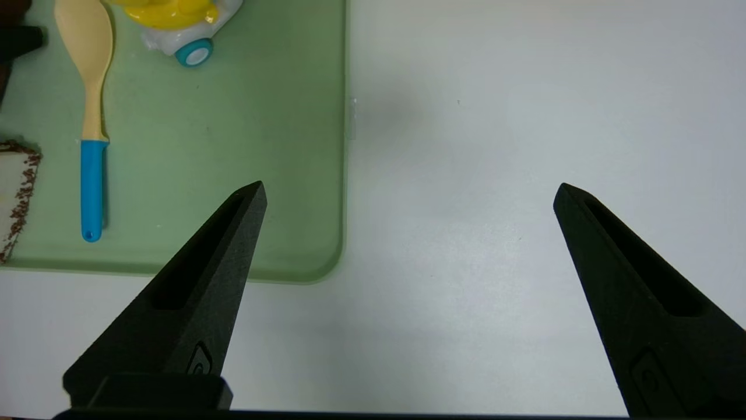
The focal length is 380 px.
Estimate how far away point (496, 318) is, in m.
0.296
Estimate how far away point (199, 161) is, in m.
0.292
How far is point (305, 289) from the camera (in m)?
0.303
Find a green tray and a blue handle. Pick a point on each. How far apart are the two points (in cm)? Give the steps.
Green tray: pixel (218, 126), depth ≈ 28.8 cm
Blue handle: pixel (91, 146), depth ≈ 28.2 cm
Difference in the image plane ≈ 9.5 cm
Depth difference = 28.8 − 28.2 = 0.6 cm
Distance = √(difference in the image plane² + depth difference²) = √(9.5² + 0.6²) = 9.5 cm
